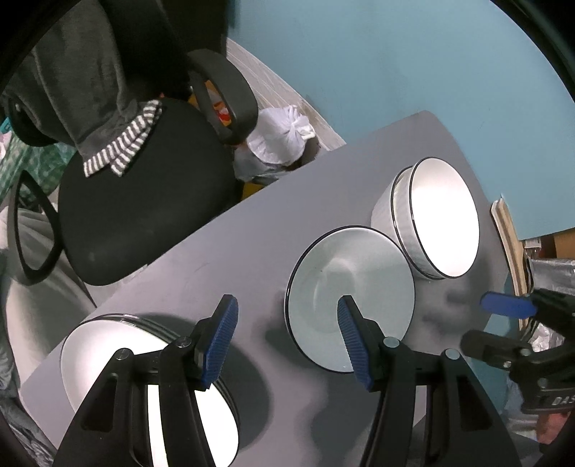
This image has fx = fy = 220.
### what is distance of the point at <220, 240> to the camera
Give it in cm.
approximately 19.1 cm

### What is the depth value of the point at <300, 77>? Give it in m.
approximately 0.518 m

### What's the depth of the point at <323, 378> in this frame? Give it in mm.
approximately 188 mm

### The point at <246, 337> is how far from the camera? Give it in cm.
approximately 18.1 cm

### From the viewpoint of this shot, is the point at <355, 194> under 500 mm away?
yes

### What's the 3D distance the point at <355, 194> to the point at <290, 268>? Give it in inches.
approximately 4.2 in

